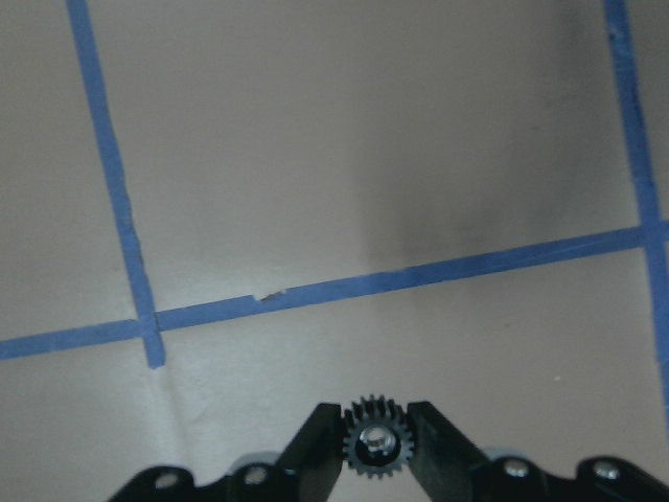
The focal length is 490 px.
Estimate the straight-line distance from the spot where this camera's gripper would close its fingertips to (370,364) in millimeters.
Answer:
80

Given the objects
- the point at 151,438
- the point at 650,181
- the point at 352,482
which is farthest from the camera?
the point at 151,438

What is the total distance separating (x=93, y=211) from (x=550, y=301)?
0.743 ft

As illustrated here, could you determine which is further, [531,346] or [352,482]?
[531,346]

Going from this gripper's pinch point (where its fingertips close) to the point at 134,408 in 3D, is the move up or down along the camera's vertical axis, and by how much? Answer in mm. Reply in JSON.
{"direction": "down", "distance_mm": 23}

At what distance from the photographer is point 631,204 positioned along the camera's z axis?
0.746ft

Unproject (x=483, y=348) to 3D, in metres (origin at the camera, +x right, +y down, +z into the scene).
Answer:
(0.071, 0.048, 0.237)

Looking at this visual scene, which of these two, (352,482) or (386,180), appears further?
(386,180)

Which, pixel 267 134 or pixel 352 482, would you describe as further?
pixel 267 134

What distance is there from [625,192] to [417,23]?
125mm

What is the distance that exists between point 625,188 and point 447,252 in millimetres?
87

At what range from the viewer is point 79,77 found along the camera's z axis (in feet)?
0.764

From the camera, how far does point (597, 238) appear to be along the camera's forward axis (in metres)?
0.230

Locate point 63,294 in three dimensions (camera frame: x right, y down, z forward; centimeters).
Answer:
(-13.7, 2.2, 24.4)

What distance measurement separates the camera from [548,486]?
0.102 meters

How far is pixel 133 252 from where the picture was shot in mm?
240

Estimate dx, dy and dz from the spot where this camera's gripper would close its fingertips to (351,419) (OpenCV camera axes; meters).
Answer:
(-0.007, -0.009, -0.021)

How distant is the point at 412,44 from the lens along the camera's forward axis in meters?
0.225

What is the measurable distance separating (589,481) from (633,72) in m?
0.196

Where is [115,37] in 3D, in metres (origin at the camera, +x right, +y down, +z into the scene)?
(-0.105, -0.102, 0.230)

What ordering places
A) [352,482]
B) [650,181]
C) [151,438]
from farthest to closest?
[151,438], [650,181], [352,482]

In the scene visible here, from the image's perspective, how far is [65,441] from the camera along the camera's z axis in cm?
25.1

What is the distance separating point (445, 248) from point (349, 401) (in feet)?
0.293

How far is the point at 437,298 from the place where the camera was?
0.236m

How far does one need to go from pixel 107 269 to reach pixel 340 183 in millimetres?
123

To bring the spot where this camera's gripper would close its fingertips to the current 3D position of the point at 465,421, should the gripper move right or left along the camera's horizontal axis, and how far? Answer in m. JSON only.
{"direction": "right", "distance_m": 0.052}

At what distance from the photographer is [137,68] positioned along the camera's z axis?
231mm
